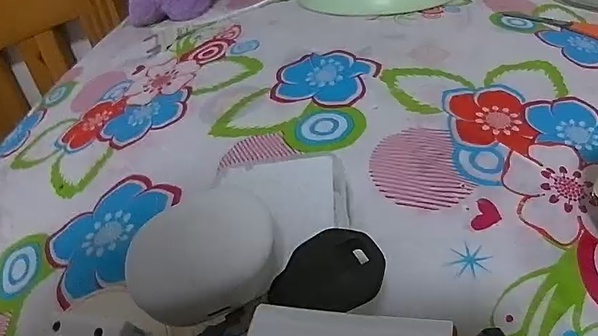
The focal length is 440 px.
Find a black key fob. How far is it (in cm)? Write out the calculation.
Position in the image: (334, 270)
Endpoints: (286, 265), (384, 274)
Apparent size = √((384 − 286)² + (274 − 265)²) = 98 px
Actual size ≈ 3.2 cm
Distance from the camera = focal length × actual size ÷ apparent size = 440 × 3.2 ÷ 98 = 14.4 cm
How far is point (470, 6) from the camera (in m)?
0.37
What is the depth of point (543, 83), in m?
0.27
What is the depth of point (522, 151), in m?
0.22
